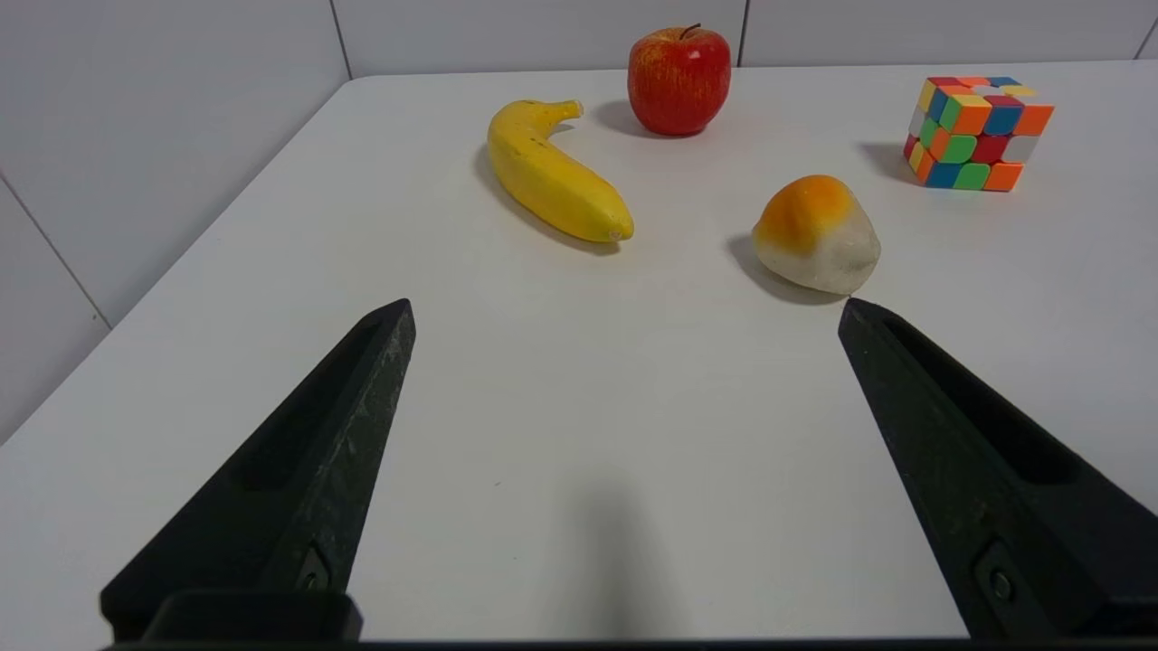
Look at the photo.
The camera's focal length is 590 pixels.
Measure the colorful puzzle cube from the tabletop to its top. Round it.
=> 2 inches
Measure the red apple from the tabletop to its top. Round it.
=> 3 inches
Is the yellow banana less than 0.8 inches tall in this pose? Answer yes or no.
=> no
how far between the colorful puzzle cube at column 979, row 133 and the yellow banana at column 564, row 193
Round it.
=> 10 inches
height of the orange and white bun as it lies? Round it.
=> 2 inches
